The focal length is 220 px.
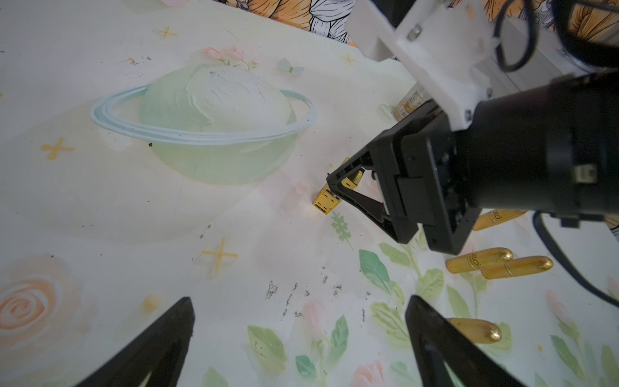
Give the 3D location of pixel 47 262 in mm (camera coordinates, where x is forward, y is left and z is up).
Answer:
(173, 204, -57)

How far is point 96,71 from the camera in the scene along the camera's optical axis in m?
0.26

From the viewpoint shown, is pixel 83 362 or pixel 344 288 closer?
pixel 83 362

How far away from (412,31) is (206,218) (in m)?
0.22

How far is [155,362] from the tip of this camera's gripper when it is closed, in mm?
54

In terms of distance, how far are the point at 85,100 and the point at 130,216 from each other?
146mm

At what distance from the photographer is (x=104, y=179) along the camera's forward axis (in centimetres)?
21.3

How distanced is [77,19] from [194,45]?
0.14 m

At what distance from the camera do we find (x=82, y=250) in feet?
0.60

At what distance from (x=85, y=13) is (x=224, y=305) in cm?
40.8

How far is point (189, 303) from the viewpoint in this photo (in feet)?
0.30

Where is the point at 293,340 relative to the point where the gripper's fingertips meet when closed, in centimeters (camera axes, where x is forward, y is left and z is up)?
(10.6, 0.9, -8.3)

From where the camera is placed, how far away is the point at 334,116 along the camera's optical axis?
361 millimetres

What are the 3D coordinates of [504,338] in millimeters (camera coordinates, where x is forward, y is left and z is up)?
(271, -252, -177)

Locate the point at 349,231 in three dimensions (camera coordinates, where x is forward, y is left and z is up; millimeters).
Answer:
(271, -58, -52)

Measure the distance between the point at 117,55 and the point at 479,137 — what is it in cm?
39.7

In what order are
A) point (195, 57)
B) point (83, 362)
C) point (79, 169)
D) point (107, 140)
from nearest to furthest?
point (83, 362)
point (79, 169)
point (107, 140)
point (195, 57)

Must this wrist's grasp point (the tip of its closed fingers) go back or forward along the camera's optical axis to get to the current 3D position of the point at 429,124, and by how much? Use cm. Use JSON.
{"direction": "forward", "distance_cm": 1.7}

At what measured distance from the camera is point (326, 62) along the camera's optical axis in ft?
1.40

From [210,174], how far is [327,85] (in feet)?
0.86

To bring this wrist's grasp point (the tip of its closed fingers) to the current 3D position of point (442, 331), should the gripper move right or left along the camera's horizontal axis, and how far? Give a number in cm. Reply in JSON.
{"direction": "right", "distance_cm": 4.9}

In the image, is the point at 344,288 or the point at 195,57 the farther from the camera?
the point at 195,57

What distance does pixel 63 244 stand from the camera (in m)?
0.18

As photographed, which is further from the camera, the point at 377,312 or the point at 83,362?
the point at 377,312

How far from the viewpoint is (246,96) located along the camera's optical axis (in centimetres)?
32.0

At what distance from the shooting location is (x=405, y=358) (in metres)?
0.22

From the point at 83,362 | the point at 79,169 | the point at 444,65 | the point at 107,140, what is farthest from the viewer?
the point at 107,140
